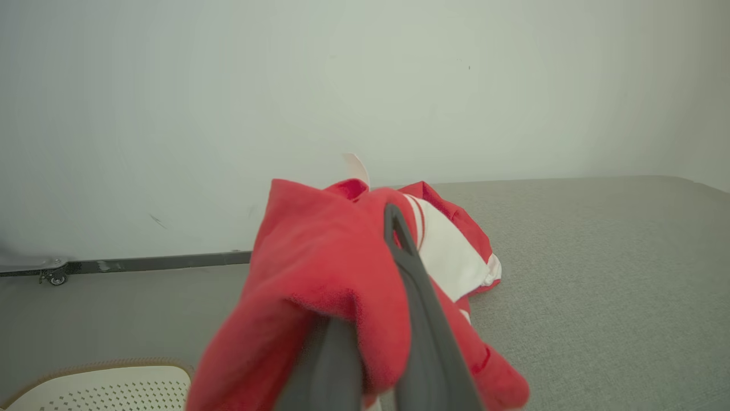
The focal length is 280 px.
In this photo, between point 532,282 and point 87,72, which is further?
point 87,72

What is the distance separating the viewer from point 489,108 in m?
0.800

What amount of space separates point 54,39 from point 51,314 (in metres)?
0.713

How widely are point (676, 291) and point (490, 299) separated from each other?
0.261 metres

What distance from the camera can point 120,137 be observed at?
0.714 m

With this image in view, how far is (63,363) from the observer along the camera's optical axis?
617 mm

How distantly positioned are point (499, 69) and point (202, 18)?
29.10 inches

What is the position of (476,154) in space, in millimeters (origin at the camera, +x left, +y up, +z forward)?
(-348, 154, 868)

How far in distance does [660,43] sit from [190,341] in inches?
59.78

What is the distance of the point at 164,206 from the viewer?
0.821m

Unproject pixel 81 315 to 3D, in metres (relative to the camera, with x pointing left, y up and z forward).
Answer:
(0.773, -0.305, 0.740)

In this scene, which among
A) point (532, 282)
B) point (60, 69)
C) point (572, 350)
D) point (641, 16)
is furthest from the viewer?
point (641, 16)

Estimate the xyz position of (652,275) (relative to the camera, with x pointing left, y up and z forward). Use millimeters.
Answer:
(-404, -99, 378)

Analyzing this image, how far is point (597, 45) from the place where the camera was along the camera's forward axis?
74.8cm

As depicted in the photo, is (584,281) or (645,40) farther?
(645,40)

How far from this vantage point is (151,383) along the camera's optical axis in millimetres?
499

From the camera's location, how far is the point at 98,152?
72.1 centimetres

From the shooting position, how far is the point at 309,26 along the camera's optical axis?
65.0 cm

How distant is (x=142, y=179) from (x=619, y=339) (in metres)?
1.035

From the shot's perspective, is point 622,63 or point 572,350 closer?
point 572,350

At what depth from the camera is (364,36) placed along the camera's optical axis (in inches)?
26.54

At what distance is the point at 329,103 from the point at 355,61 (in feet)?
0.397

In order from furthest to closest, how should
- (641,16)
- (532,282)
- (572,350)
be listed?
(641,16) > (532,282) > (572,350)
